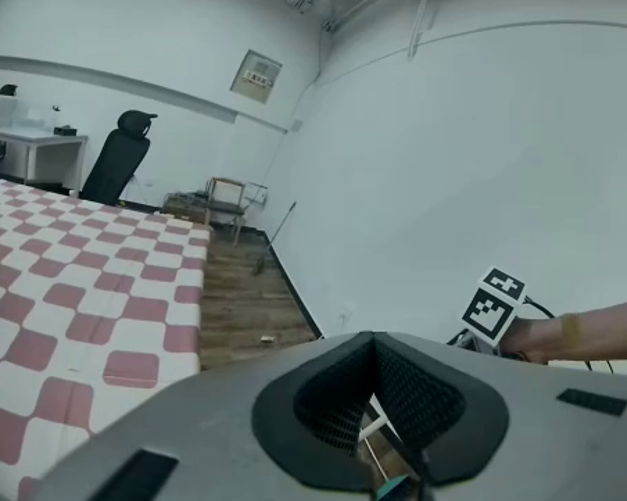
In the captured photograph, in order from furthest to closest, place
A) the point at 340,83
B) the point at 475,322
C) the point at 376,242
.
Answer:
the point at 340,83
the point at 376,242
the point at 475,322

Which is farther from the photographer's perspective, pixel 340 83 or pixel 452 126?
pixel 340 83

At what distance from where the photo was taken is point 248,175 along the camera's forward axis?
2.601m

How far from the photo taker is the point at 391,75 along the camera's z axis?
3.481 ft

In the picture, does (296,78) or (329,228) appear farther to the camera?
(296,78)

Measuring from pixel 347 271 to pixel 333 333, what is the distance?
0.415 meters

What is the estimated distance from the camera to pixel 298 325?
61.32 inches

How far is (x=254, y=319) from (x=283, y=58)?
282.4 cm

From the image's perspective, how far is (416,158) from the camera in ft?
2.820

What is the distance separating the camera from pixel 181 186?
2.384m

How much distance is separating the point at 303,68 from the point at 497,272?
3.045 m

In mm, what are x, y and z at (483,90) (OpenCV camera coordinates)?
(677, -682, 544)

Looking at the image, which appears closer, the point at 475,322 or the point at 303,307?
the point at 475,322

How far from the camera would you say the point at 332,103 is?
5.731ft

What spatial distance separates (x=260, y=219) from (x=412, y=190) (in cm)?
237.1

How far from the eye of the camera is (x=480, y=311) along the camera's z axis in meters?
0.209

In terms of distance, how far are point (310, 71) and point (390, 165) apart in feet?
7.332

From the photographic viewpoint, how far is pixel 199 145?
224.7 cm

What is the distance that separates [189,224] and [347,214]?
875 mm

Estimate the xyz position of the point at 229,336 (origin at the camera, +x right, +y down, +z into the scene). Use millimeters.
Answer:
(-528, 526, 1279)

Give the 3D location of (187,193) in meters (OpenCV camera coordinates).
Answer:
(-1.502, -0.630, 2.372)

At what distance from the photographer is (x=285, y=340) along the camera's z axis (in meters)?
1.379

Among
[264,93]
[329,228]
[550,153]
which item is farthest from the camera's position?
[264,93]
